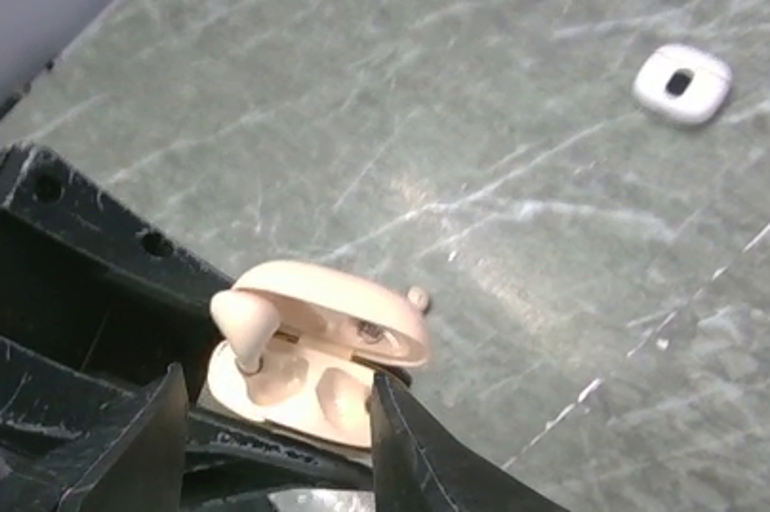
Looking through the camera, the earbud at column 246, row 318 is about 7.2 inches away.
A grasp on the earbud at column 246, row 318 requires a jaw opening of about 0.6 inches.
